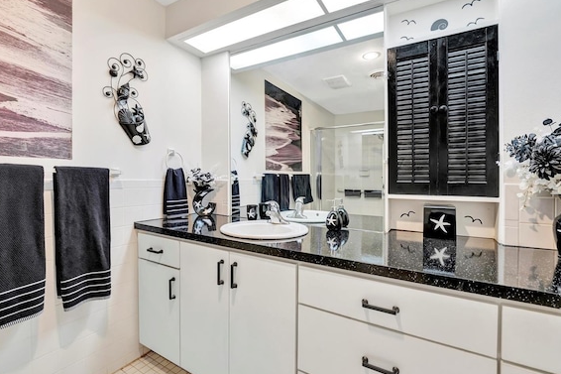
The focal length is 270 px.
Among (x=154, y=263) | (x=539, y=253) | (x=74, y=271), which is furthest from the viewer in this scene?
(x=154, y=263)

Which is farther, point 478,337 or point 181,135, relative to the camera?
point 181,135

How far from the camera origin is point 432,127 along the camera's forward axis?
4.49ft

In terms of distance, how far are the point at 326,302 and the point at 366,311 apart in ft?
0.48

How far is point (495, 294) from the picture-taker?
0.78 m

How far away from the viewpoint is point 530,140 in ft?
3.57

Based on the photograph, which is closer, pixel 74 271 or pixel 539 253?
pixel 539 253

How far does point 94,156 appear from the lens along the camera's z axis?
1507mm

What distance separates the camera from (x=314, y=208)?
1.80m

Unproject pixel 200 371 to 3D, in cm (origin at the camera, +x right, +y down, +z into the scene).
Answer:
(-42, 96, 143)

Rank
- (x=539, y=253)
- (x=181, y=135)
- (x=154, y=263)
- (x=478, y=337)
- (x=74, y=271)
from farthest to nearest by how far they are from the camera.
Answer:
(x=181, y=135) → (x=154, y=263) → (x=74, y=271) → (x=539, y=253) → (x=478, y=337)

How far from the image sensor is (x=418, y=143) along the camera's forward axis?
141cm

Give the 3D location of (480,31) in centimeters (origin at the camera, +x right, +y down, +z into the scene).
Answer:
(91, -72, 126)

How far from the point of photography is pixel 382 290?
94 cm

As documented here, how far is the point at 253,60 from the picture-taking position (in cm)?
199

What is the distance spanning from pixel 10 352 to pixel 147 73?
165 cm

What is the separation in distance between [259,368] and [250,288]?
352mm

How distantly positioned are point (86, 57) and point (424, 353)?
207 centimetres

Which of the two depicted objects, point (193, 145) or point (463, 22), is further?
point (193, 145)

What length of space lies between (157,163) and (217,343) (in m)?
1.19

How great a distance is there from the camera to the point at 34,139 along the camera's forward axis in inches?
49.5

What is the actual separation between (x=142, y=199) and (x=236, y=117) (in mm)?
891

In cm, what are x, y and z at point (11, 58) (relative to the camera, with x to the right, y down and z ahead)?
(-122, -59, 118)
